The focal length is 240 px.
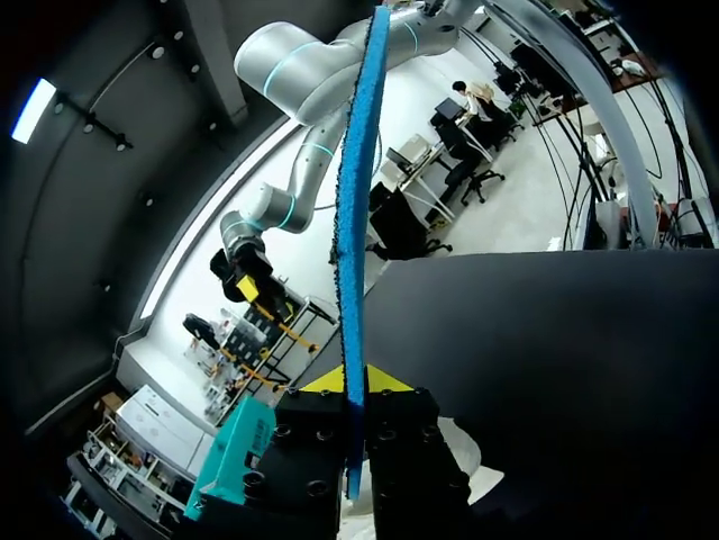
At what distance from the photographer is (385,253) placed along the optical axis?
2.49 m

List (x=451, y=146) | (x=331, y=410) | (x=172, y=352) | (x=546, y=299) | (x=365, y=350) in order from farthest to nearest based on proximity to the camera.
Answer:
1. (x=172, y=352)
2. (x=451, y=146)
3. (x=365, y=350)
4. (x=546, y=299)
5. (x=331, y=410)

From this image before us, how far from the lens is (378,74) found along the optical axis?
5.3 centimetres

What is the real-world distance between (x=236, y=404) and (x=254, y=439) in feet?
9.55

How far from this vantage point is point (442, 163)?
2.88 meters

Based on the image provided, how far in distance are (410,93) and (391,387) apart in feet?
15.11

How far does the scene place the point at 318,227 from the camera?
3.07 m

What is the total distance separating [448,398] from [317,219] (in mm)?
3003

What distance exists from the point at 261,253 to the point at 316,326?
270.4 centimetres

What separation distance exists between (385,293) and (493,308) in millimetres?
466

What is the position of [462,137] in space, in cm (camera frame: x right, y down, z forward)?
(127.7, -168.0, 233.0)

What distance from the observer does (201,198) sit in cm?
252.5

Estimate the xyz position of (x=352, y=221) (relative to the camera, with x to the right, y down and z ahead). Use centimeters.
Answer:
(-0.1, -1.5, 6.5)

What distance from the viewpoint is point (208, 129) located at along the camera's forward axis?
231.8cm

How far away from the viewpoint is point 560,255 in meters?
0.25

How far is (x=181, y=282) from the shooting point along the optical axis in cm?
281.7

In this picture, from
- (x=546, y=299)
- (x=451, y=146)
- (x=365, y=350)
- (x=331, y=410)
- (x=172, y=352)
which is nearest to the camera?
(x=331, y=410)

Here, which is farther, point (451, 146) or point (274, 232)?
point (274, 232)

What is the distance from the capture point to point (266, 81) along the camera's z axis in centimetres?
22.7

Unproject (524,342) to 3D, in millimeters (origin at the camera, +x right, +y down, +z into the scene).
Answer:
(208, 83, 234)

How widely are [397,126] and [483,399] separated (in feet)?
13.10

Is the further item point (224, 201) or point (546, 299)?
point (224, 201)

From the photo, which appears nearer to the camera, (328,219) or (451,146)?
(451,146)
